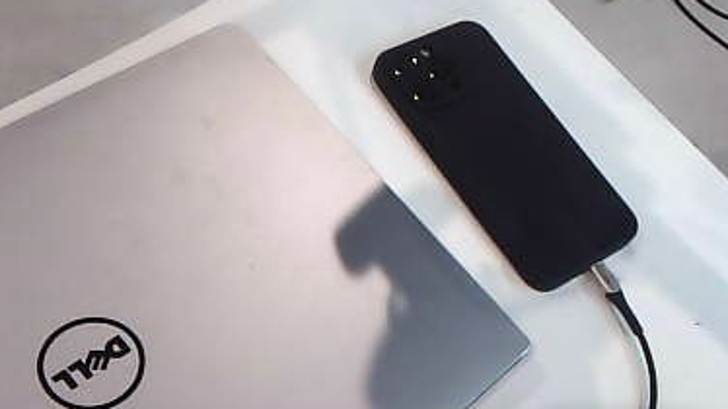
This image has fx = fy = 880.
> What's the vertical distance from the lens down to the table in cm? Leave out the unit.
37.8
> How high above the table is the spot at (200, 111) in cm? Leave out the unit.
2.0
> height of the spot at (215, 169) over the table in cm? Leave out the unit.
2.0
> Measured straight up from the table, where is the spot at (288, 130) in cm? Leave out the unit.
2.0
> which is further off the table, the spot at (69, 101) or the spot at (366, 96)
spot at (69, 101)
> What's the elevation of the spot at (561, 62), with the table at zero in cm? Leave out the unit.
0.0
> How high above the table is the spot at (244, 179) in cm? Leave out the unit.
1.9
